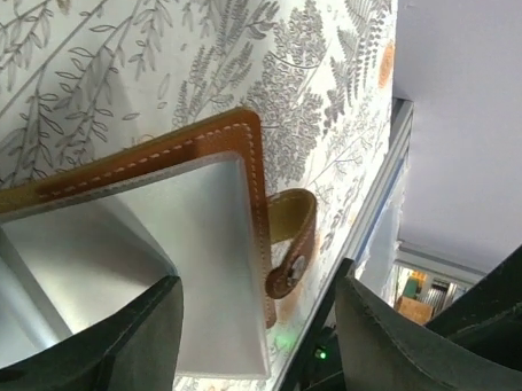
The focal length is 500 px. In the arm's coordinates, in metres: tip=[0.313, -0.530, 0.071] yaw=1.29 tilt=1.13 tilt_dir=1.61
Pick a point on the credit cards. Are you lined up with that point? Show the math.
Credit cards: pixel (209, 247)
Going straight down, the gripper lands at: (260, 279)
Offset right in the image ≈ -0.011 m
Offset up in the image ≈ 0.016 m
Image right, in the arm's axes = (cos(yaw), sin(yaw)) = (cos(1.29), sin(1.29)) = (0.277, 0.961)
Image up, in the arm's axes = (-sin(yaw), cos(yaw)) = (-0.961, 0.277)
Move = offset right × image right + offset up × image up = -0.011 × (0.277, 0.961) + 0.016 × (-0.961, 0.277) = (-0.018, -0.006) m
Target = tip + move = (0.313, -0.530) + (-0.018, -0.006) = (0.295, -0.536) m
Distance to move = √((-0.018)² + (-0.006)²) = 0.019 m
Lined up (within 0.02 m)? 0.019 < 0.02, so yes
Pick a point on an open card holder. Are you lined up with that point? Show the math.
Open card holder: pixel (157, 161)
Going straight down, the gripper lands at: (260, 279)
Offset right in the image ≈ -0.014 m
Offset up in the image ≈ 0.041 m
Image right, in the arm's axes = (cos(yaw), sin(yaw)) = (cos(1.29), sin(1.29)) = (0.277, 0.961)
Image up, in the arm's axes = (-sin(yaw), cos(yaw)) = (-0.961, 0.277)
Move = offset right × image right + offset up × image up = -0.014 × (0.277, 0.961) + 0.041 × (-0.961, 0.277) = (-0.043, -0.002) m
Target = tip + move = (0.313, -0.530) + (-0.043, -0.002) = (0.270, -0.532) m
Distance to move = √((-0.043)² + (-0.002)²) = 0.043 m
Lined up (within 0.02 m)? 0.043 ≥ 0.02, so no
